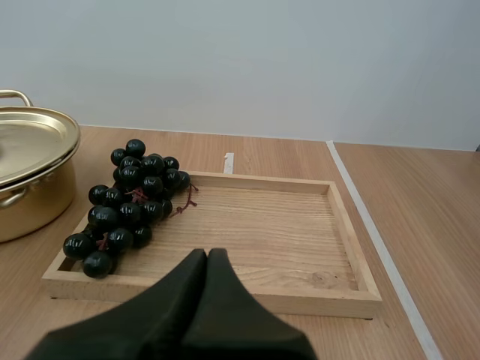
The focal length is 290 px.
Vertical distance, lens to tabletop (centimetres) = 22.2
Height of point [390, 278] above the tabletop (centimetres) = 0.0
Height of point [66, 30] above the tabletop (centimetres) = 14.3
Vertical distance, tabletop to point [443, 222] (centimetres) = 0.0
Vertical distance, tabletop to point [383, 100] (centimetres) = 7.7
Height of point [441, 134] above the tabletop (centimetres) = 2.7
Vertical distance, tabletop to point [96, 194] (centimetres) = 4.2
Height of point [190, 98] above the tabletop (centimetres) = 5.8
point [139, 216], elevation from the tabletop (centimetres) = 4.0
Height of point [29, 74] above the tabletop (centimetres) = 8.0
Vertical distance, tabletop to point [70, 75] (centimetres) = 8.1
